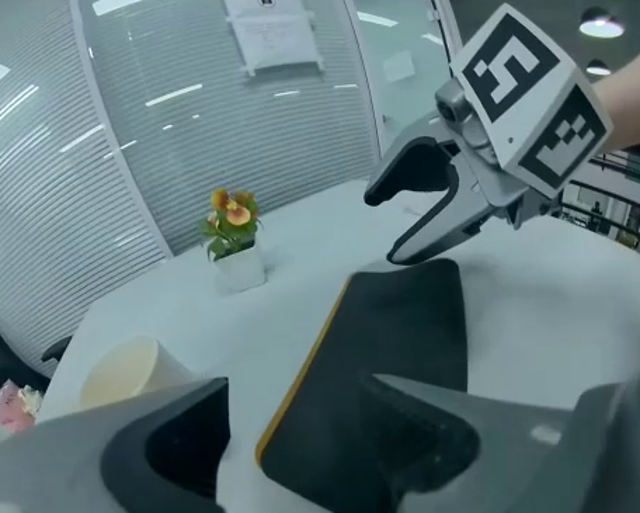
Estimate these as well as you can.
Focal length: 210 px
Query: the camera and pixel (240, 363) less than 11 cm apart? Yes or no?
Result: No
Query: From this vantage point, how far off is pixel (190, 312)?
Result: It's about 29.0 cm away.
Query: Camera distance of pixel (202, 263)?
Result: It's 44.6 cm away.
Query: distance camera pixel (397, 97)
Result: Pixel (397, 97) sits about 158.3 cm away.
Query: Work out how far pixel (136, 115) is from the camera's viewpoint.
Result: It's about 47.6 cm away.
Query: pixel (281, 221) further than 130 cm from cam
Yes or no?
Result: No
